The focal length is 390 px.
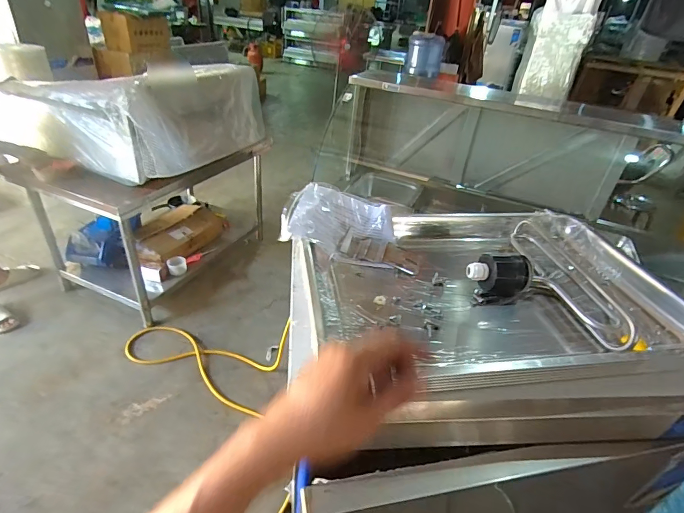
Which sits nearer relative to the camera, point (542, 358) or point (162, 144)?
point (542, 358)

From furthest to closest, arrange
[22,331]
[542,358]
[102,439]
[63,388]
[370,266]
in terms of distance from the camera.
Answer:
[22,331] → [63,388] → [102,439] → [370,266] → [542,358]

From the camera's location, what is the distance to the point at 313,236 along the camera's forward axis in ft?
2.321

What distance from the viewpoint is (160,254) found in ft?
7.605

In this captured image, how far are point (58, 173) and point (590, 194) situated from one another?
2554 millimetres

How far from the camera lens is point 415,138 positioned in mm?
2088

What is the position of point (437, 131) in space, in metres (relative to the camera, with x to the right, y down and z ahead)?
(0.489, -0.637, 2.006)

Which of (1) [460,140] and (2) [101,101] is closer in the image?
(2) [101,101]

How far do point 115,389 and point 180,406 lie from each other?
323mm

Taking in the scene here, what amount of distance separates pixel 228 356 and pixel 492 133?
1.707 metres

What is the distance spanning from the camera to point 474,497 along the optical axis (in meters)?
1.516

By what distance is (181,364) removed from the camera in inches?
73.98

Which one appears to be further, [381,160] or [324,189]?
[381,160]

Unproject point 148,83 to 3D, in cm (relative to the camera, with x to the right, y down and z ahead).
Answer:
(-83.1, -74.4, 168.8)

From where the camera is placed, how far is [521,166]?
1.924 m

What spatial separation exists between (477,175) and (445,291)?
1.543 meters

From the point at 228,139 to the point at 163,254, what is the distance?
780 millimetres

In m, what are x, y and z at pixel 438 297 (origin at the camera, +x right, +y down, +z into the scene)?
(0.159, 0.067, 0.645)

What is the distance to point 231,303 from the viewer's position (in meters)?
2.290

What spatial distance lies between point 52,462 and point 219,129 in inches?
66.73

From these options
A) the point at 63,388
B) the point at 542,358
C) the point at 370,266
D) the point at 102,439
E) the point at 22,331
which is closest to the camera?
the point at 542,358

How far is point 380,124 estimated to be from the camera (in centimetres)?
215.7

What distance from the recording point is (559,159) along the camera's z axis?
6.002 ft
